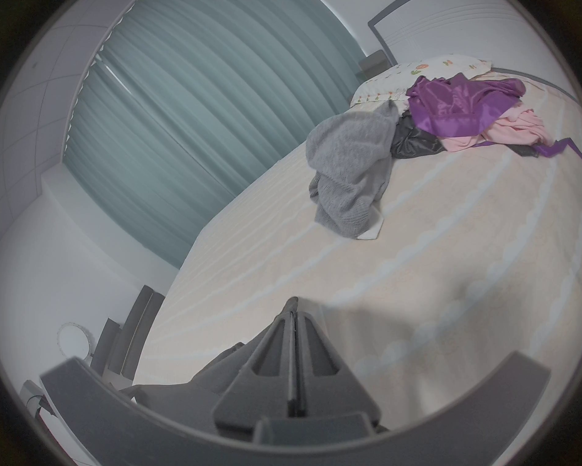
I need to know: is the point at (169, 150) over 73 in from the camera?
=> No.
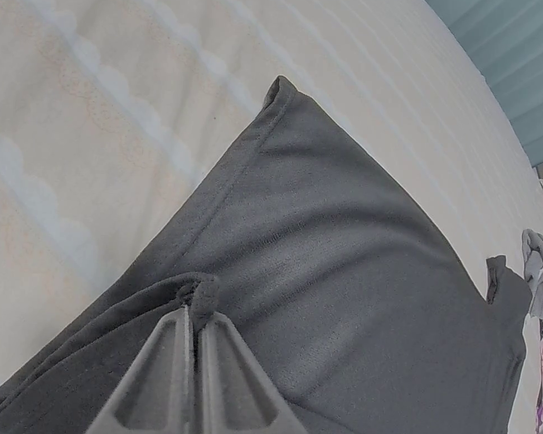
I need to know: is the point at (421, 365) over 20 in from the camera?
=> No.
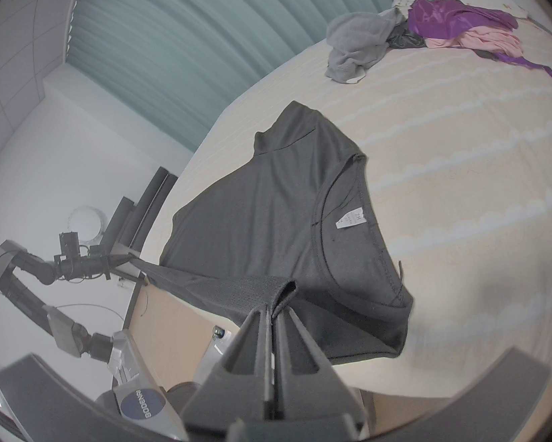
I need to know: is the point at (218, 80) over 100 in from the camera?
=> No.
